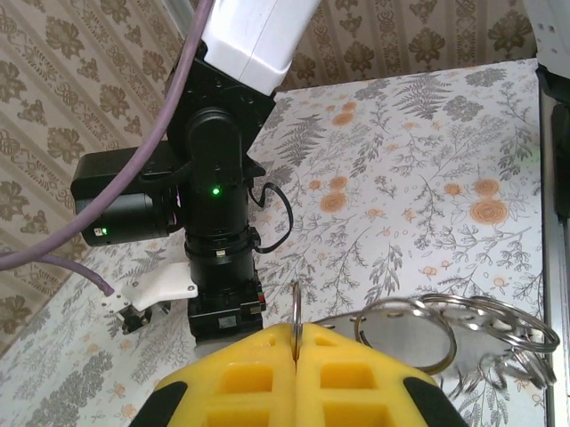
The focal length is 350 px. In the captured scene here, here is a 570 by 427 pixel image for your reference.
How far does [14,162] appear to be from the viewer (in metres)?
0.58

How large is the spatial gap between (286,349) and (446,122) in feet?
1.84

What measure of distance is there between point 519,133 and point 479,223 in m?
0.17

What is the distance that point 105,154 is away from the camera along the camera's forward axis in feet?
0.84

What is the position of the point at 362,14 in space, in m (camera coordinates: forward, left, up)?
(0.690, -0.150, 0.400)

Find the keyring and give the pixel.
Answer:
[297, 302]

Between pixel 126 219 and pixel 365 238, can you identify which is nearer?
pixel 126 219

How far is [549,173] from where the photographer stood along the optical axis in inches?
16.48

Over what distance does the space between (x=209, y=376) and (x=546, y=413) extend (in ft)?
1.07

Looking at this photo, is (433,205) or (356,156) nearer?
(433,205)

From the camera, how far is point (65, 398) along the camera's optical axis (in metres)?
0.45

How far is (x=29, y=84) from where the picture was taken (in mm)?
593

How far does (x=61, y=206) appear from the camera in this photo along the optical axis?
649 mm

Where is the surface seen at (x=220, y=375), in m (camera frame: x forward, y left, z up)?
(0.069, 0.013, -0.032)

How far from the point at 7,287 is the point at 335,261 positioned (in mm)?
559

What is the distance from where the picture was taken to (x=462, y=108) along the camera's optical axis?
55.4cm

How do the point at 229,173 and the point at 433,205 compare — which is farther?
the point at 433,205

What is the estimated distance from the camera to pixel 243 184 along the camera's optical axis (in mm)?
266
